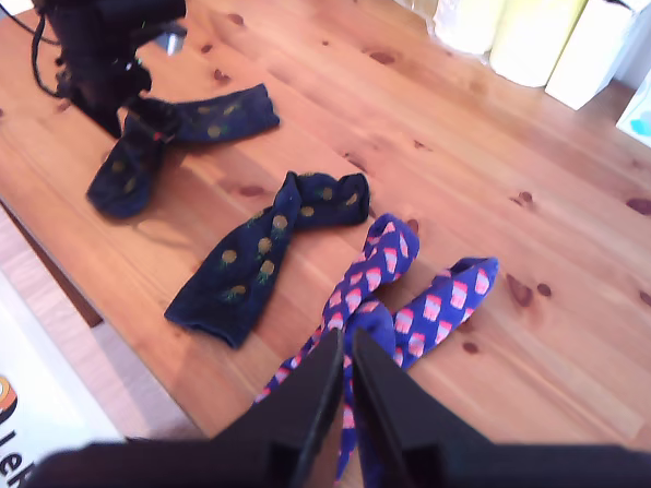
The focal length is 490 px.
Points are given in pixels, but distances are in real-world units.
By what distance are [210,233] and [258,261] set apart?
0.260 ft

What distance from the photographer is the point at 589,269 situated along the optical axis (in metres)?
0.523

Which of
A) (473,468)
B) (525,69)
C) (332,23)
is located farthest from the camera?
(332,23)

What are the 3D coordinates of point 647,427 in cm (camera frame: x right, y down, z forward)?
(28.0, 16.0, 42.4)

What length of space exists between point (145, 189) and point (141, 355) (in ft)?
0.606

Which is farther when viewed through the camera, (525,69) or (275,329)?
(525,69)

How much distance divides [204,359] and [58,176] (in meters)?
0.294

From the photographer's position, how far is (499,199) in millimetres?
578

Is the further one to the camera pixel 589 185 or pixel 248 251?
pixel 589 185

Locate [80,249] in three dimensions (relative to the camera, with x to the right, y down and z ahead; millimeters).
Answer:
(-251, 6, 516)

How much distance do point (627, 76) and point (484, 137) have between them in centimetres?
26.7

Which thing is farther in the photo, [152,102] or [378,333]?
[152,102]

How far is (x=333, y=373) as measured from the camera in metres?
0.103

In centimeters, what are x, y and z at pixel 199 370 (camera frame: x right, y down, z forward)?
(-11.2, 11.2, 44.3)

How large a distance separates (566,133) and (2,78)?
760 mm

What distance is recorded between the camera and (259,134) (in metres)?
0.629

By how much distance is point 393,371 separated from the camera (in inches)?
4.06

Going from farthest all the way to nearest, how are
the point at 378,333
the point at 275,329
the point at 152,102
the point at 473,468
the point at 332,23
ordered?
the point at 332,23 > the point at 152,102 > the point at 275,329 > the point at 378,333 > the point at 473,468

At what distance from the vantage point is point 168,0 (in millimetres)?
449

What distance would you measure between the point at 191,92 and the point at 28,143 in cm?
20.6

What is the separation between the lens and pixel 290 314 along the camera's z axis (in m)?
0.478

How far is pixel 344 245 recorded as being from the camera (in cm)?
53.0

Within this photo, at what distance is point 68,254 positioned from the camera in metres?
0.512
